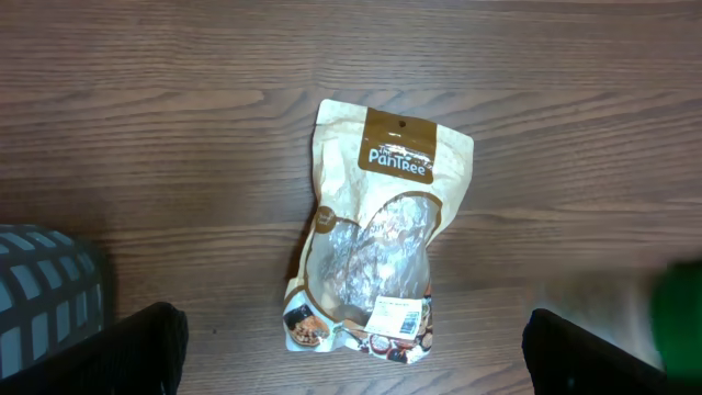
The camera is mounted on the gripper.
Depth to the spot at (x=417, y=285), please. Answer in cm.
31.9 cm
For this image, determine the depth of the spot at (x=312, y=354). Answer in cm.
34.0 cm
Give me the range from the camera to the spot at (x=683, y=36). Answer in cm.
39.4 cm
